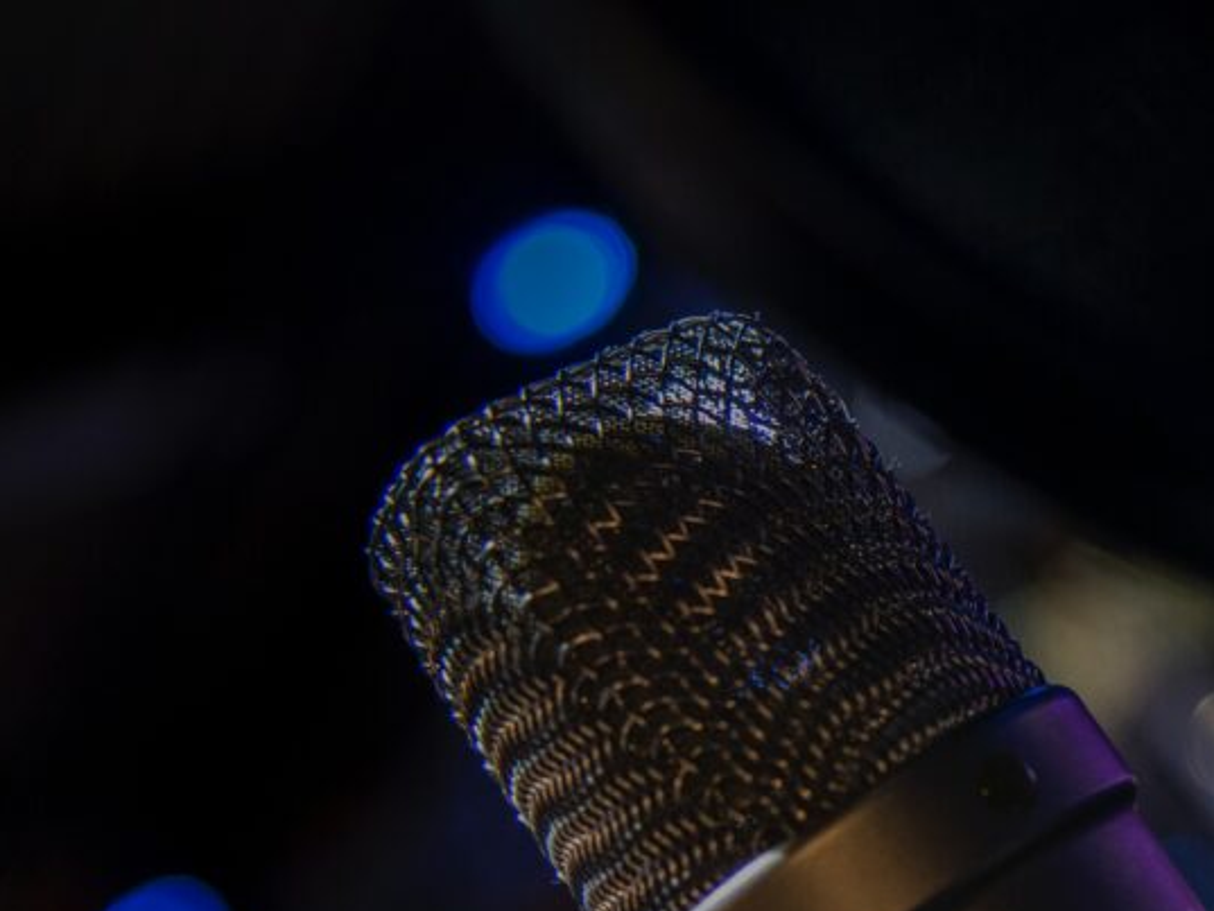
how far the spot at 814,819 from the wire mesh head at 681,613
~2.9 centimeters
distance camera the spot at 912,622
~35.2 centimeters
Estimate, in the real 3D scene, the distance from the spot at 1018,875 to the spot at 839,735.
~2.5 centimeters
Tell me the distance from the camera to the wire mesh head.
~34.9 centimeters
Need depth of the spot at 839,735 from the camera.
~34.2 centimeters
